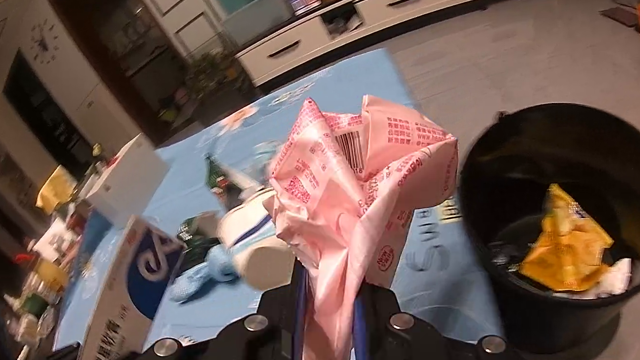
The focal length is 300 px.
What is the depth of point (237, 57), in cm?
192.7
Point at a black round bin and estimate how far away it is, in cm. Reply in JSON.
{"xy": [579, 147], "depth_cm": 24.5}
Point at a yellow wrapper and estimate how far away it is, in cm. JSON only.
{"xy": [566, 258], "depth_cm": 25.0}
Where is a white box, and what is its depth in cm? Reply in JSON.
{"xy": [124, 189], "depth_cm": 54.0}
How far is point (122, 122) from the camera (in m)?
2.465
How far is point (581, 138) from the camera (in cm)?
23.9
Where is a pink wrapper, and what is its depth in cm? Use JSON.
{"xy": [349, 178], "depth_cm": 10.4}
